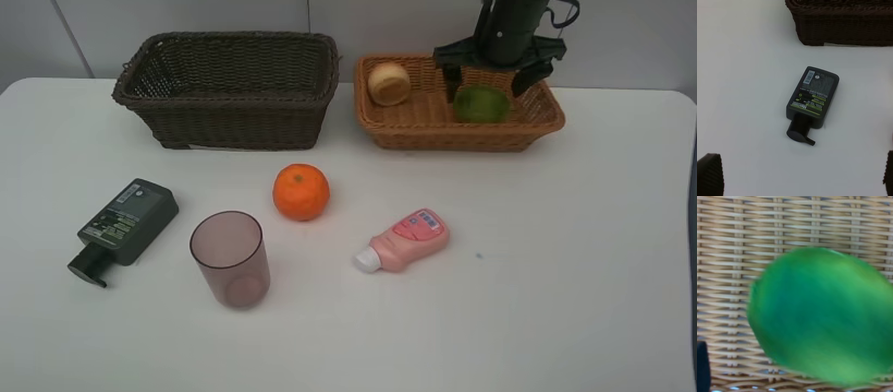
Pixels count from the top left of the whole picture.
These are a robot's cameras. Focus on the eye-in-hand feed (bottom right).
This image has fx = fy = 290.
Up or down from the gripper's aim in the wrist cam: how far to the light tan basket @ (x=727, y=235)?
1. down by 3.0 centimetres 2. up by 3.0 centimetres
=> 2
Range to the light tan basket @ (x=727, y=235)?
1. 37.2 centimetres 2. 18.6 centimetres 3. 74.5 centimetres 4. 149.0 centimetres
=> 2
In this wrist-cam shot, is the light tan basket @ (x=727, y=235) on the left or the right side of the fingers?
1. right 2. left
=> 2
